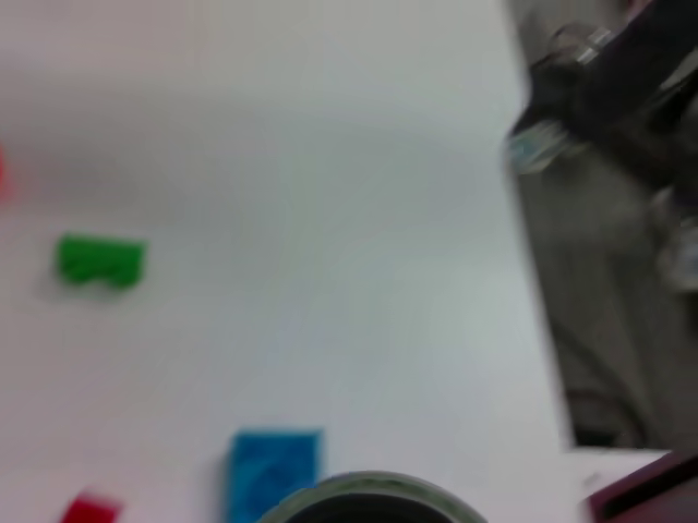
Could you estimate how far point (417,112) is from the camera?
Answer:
approx. 35.4 centimeters
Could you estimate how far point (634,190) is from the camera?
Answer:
approx. 154.5 centimeters
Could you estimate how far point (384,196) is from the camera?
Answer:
approx. 31.7 centimeters
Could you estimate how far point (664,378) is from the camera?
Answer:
approx. 128.1 centimeters
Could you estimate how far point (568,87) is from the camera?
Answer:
approx. 146.6 centimeters
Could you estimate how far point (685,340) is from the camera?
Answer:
approx. 134.7 centimeters
